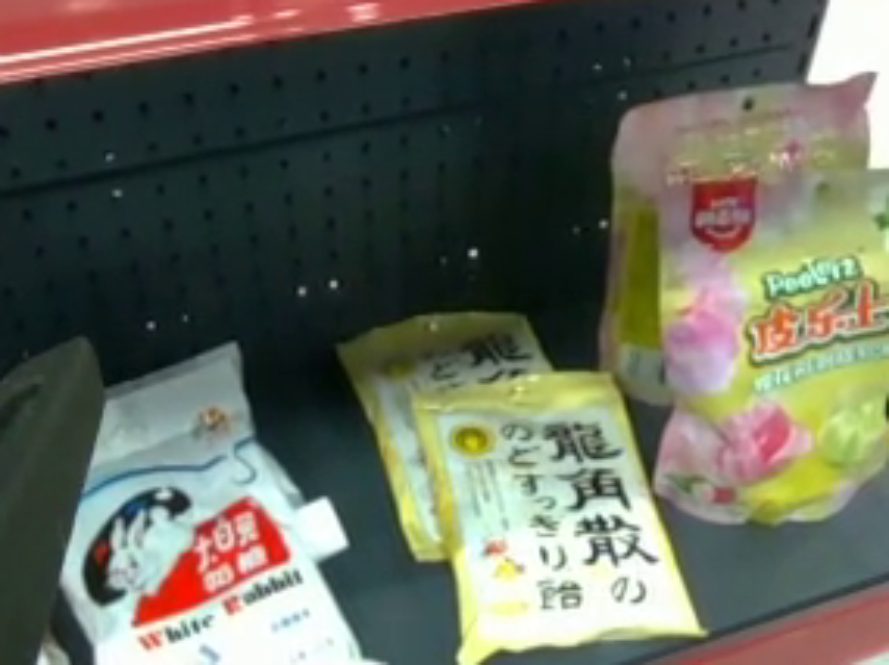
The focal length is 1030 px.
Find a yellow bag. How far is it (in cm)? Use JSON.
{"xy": [569, 522], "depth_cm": 57.3}
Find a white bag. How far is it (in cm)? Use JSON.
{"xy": [194, 613], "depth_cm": 51.8}
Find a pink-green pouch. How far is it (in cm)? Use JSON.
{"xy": [775, 316], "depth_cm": 52.9}
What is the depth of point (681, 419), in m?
0.572
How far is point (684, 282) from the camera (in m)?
0.519
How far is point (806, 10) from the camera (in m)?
0.680
